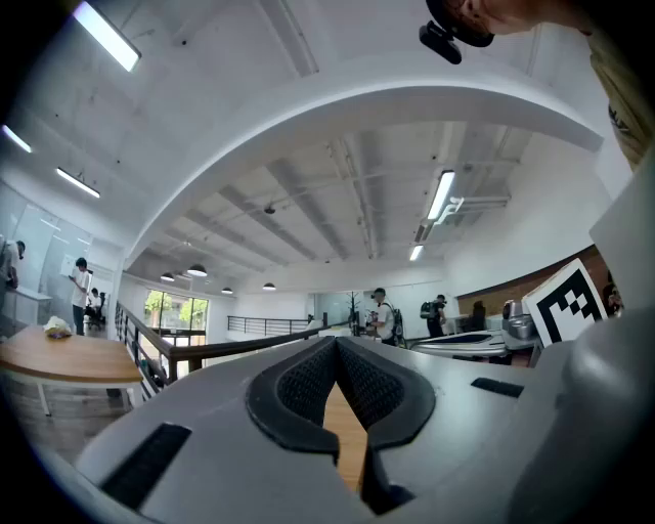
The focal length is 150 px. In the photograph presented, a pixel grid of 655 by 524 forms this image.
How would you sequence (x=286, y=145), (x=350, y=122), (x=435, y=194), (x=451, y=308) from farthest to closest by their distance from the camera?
(x=451, y=308)
(x=435, y=194)
(x=286, y=145)
(x=350, y=122)

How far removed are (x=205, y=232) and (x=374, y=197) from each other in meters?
4.875

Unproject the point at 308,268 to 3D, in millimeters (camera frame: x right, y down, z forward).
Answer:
(-898, 319, 6526)

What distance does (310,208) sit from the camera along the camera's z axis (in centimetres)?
354.8

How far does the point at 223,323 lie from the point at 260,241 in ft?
13.774

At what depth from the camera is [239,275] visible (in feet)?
22.437

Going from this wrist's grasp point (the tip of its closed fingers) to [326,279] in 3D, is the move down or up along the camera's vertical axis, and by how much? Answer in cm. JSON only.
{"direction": "down", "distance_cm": 70.7}

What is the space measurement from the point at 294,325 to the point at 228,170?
6.036 m

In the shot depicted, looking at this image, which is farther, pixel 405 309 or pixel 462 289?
pixel 405 309

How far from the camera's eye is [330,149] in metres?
1.874

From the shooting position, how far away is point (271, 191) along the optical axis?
3.032 metres

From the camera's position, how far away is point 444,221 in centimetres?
263.8

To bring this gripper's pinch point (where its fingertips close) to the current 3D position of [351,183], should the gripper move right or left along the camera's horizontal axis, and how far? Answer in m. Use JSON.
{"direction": "right", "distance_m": 0.367}

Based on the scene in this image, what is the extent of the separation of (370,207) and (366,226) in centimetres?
74.2

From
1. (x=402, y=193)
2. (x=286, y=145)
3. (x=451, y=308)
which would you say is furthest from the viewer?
(x=451, y=308)

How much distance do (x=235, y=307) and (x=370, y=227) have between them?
6691 millimetres

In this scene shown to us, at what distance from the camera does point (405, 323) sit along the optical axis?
15.987 feet

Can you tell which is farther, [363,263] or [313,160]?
[363,263]

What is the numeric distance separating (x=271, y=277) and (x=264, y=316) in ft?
5.745

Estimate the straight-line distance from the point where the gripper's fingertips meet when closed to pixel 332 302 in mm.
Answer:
6296

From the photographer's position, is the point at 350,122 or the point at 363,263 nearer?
the point at 350,122

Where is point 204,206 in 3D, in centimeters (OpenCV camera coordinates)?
(-315.0, -138.4, 313.6)

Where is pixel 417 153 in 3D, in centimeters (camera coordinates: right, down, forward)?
(134.7, -167.3, 190.9)

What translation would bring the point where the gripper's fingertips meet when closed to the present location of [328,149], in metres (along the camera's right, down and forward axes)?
(-0.031, -1.600, 1.762)

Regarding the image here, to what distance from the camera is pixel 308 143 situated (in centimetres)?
77.6

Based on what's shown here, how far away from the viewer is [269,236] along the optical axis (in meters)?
4.788

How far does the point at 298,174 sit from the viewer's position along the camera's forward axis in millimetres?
2584
